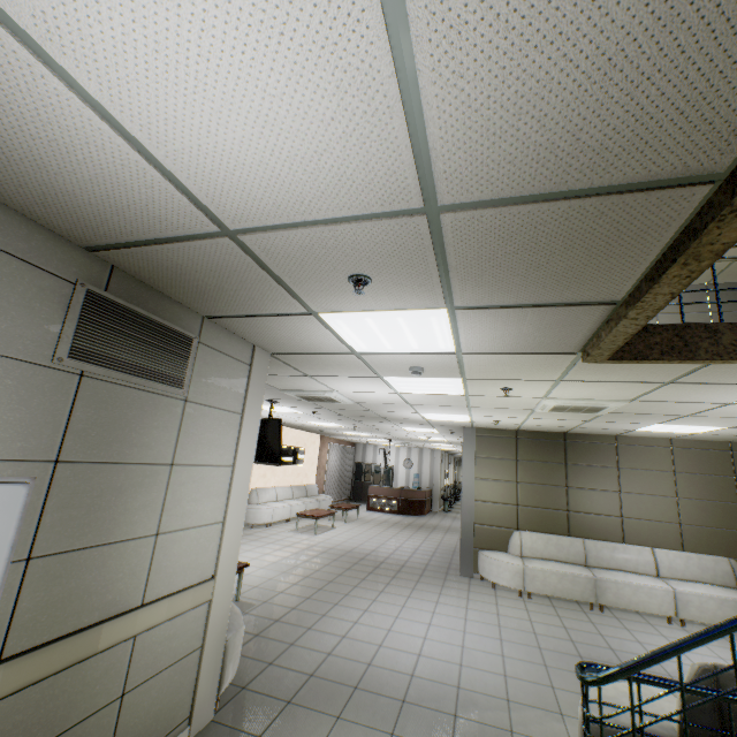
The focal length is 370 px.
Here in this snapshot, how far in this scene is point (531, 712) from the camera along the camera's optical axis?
3654 mm

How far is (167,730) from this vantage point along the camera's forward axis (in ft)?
9.04

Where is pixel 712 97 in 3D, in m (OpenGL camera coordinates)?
(0.93, 0.74, -1.00)

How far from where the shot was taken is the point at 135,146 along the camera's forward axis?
1363mm

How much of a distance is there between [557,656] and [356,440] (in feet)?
48.4

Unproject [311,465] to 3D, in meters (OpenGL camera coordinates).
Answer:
(-2.54, -4.33, -16.41)

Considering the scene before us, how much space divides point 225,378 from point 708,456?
936 cm

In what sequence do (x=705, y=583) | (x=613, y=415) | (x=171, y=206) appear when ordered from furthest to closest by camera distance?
1. (x=705, y=583)
2. (x=613, y=415)
3. (x=171, y=206)

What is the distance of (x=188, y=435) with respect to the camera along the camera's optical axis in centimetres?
291

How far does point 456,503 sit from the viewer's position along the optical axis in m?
25.5

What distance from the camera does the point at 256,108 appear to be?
1.15 metres

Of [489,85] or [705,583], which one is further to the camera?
[705,583]

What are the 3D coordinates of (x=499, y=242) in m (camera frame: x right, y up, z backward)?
(0.61, 0.59, -1.71)

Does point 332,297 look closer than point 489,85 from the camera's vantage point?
No

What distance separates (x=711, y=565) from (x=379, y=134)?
963cm

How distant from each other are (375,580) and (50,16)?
819 centimetres

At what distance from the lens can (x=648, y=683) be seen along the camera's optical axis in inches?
101

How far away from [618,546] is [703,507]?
180 cm

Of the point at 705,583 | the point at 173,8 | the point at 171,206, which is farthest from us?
the point at 705,583

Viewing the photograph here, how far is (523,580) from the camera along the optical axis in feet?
23.3

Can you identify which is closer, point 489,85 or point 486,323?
point 489,85

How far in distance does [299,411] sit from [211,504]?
19.1 feet

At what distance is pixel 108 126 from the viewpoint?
127 cm
